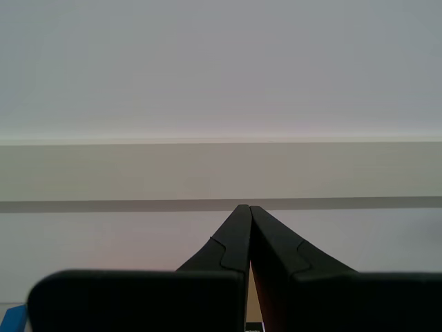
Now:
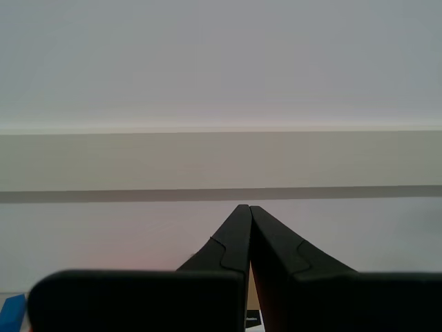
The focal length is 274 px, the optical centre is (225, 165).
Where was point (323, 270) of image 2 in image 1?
on the gripper
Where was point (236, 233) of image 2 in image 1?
on the gripper
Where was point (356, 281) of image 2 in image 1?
on the gripper
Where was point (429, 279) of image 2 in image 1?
on the gripper
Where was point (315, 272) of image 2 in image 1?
on the gripper
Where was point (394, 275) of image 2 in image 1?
on the gripper
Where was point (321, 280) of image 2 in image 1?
on the gripper
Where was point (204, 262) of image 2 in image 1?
on the gripper
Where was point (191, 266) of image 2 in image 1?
on the gripper
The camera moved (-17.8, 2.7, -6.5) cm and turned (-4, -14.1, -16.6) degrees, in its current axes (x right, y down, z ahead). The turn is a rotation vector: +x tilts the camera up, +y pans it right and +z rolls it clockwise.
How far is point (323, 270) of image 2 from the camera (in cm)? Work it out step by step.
Match in image 1: it moves with the camera, so can't triangulate
Estimated depth ~ 5.8 cm
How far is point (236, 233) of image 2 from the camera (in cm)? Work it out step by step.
Match in image 1: it moves with the camera, so can't triangulate
Estimated depth ~ 7.8 cm
